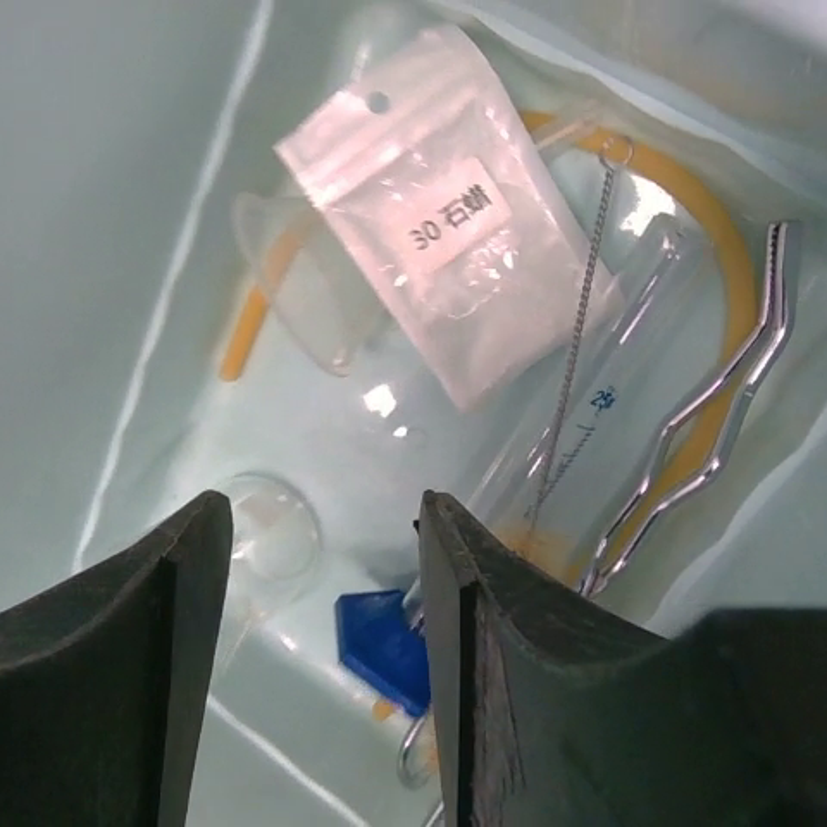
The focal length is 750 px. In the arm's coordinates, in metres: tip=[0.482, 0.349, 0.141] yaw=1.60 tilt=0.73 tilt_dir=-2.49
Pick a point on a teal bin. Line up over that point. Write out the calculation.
Teal bin: pixel (61, 130)
Spot straight below the gripper: (469, 399)
Gap right in the image: about -0.077 m
Gap up in the image: about 0.075 m
Image right, in the arm's axes = (cos(yaw), sin(yaw)) = (cos(1.60), sin(1.60)) = (-0.029, 1.000)
Image up, in the arm's axes = (-sin(yaw), cos(yaw)) = (-1.000, -0.029)
Move = gap right * image right + gap up * image up = -0.077 * (-0.029, 1.000) + 0.075 * (-1.000, -0.029) = (-0.073, -0.079) m
Target = tip + move = (0.482, 0.349) + (-0.073, -0.079) = (0.409, 0.270) m
Length of the move = sqrt((-0.073)^2 + (-0.079)^2) = 0.108 m
Already lined up (within 0.02 m)? 0.108 >= 0.02, so no
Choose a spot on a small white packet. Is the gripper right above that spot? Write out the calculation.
Small white packet: pixel (410, 159)
Spot straight below the gripper: (469, 399)
Gap right in the image: about -0.016 m
Gap up in the image: about 0.069 m
Image right, in the arm's axes = (cos(yaw), sin(yaw)) = (cos(1.60), sin(1.60)) = (-0.029, 1.000)
Image up, in the arm's axes = (-sin(yaw), cos(yaw)) = (-1.000, -0.029)
Move = gap right * image right + gap up * image up = -0.016 * (-0.029, 1.000) + 0.069 * (-1.000, -0.029) = (-0.069, -0.018) m
Target = tip + move = (0.482, 0.349) + (-0.069, -0.018) = (0.413, 0.331) m
Length of the move = sqrt((-0.069)^2 + (-0.018)^2) = 0.071 m
Lined up (within 0.02 m)? 0.071 >= 0.02, so no
